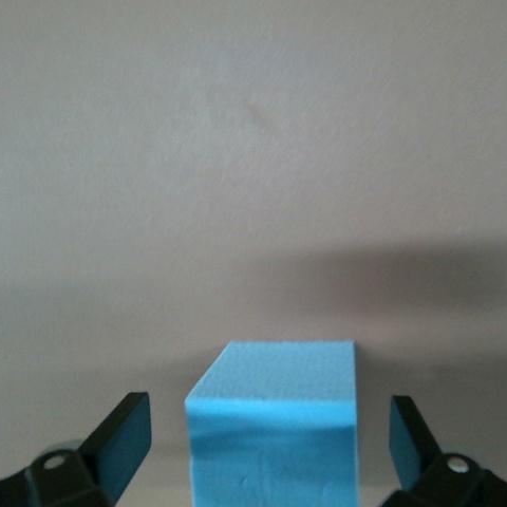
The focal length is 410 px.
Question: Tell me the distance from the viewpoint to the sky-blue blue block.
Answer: 132 millimetres

